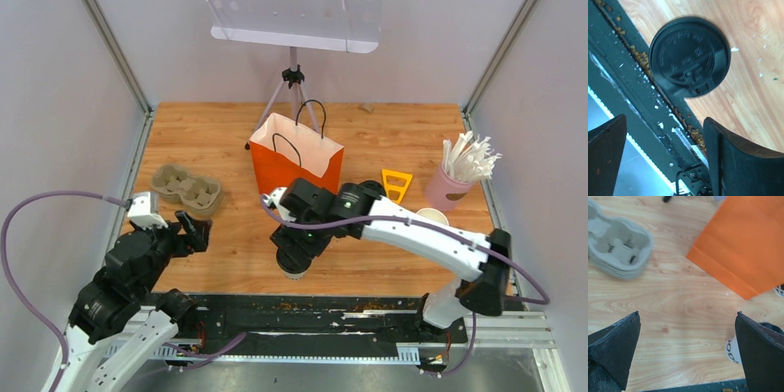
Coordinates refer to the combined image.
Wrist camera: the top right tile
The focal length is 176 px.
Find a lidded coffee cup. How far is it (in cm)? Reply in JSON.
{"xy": [689, 57], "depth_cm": 18.2}
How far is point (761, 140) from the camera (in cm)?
34.6
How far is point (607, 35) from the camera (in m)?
0.309
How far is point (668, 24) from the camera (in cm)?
17.4
